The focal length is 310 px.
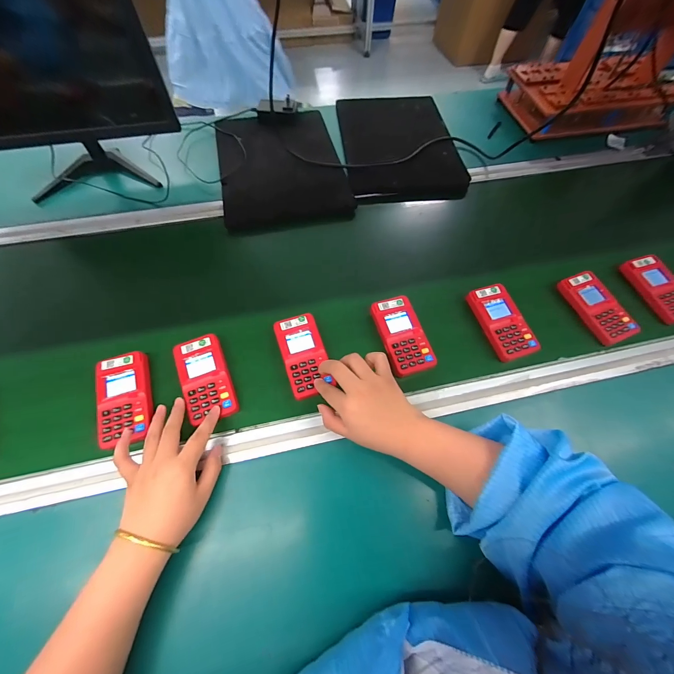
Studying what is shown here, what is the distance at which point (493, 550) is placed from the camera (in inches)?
12.56

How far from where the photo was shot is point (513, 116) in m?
0.775

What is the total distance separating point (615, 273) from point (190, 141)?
2.915 ft

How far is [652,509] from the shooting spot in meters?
0.282

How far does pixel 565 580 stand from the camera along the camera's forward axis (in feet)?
0.853

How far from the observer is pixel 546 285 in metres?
0.527

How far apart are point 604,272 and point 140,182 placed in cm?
94.0

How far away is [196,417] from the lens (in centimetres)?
40.2

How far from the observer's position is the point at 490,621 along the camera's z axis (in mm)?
264

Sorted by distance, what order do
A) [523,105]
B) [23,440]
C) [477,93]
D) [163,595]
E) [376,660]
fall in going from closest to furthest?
[376,660], [163,595], [23,440], [523,105], [477,93]

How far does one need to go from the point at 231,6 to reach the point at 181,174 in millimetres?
1449

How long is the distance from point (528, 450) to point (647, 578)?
0.119m

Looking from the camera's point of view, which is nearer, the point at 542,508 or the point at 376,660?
the point at 376,660

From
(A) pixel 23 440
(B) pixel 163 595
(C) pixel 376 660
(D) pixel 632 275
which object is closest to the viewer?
(C) pixel 376 660

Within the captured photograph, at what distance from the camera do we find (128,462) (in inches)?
13.62

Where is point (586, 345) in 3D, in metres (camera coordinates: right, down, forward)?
(0.391, 0.014, 0.486)

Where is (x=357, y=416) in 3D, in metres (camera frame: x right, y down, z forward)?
(0.023, 0.091, 0.357)

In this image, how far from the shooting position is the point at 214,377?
0.426 metres

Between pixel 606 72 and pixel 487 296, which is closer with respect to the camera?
pixel 487 296

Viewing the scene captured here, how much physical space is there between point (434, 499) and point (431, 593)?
9.8cm

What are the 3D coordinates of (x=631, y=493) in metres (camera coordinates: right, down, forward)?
(0.284, 0.150, 0.299)

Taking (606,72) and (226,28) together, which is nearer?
(606,72)

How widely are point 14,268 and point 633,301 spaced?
107.0 cm
